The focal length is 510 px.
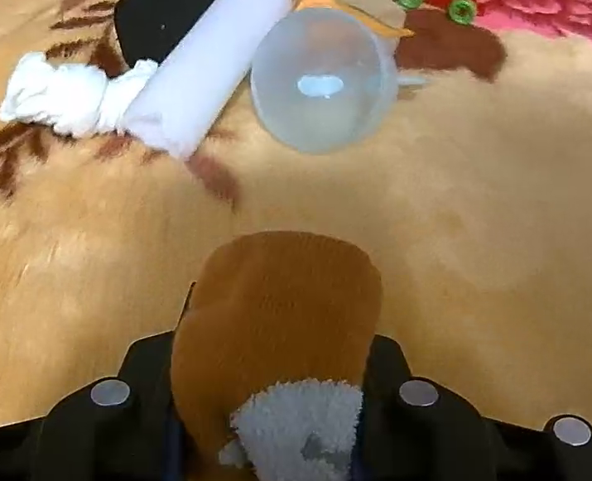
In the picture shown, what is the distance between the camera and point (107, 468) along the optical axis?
0.067 meters

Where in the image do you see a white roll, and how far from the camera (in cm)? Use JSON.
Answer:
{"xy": [210, 66], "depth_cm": 21.7}

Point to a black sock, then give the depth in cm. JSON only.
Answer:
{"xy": [165, 12], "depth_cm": 23.8}

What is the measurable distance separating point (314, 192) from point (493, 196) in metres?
0.070

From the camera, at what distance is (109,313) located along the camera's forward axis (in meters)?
0.149

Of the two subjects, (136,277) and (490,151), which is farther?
(490,151)

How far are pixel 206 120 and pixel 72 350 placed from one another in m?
0.120

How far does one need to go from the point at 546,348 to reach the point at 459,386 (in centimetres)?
3.2

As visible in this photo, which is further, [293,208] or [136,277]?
[293,208]

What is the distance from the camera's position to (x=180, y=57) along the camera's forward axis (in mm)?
216

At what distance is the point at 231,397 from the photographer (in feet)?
0.262

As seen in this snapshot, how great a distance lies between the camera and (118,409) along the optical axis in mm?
76

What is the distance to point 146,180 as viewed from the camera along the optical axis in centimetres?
20.1

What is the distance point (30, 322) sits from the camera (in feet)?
0.474

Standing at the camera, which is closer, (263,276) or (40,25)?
(263,276)

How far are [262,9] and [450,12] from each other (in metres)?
0.157

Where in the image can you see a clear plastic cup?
(324, 79)

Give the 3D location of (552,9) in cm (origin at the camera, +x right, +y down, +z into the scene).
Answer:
(21.3, -18.0, 34.6)

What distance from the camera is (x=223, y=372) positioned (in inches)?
3.20

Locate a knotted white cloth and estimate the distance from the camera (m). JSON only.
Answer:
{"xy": [61, 99], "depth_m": 0.209}

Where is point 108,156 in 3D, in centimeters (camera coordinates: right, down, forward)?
(-8.4, -3.7, 21.7)
